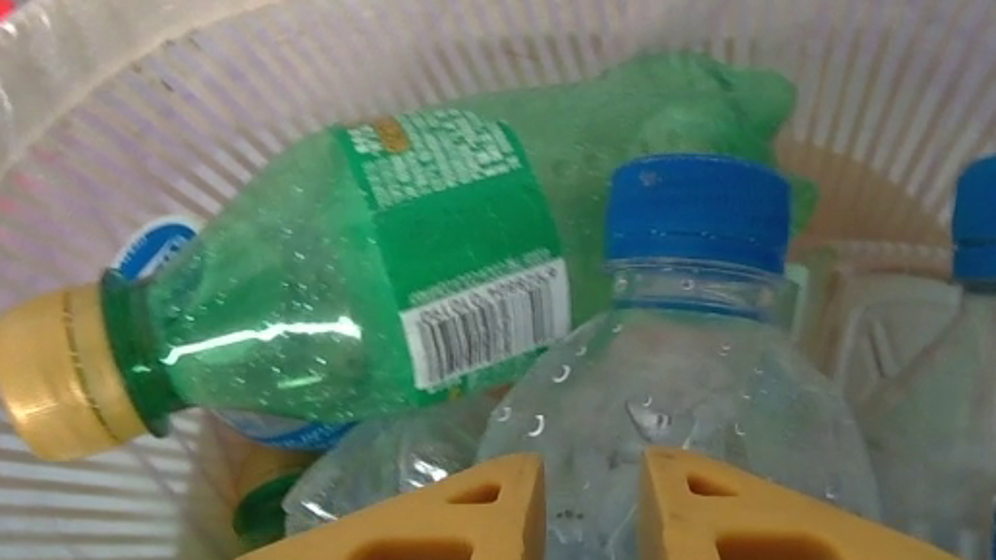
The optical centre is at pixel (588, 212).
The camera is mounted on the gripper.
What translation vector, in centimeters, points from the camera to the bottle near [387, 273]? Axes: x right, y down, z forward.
(-3.5, 1.0, 13.1)
